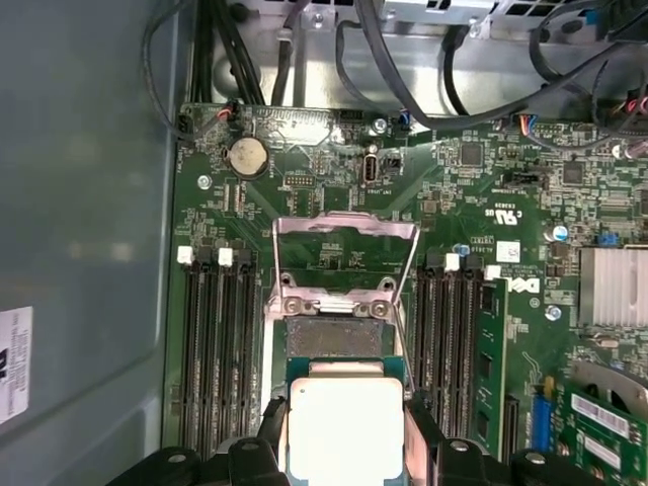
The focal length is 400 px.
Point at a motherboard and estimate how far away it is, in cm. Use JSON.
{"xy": [496, 233], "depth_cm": 22.2}
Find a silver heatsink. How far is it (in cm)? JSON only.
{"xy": [613, 272], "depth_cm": 21.5}
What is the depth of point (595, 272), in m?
0.21
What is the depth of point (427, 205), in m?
0.22
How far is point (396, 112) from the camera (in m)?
0.20
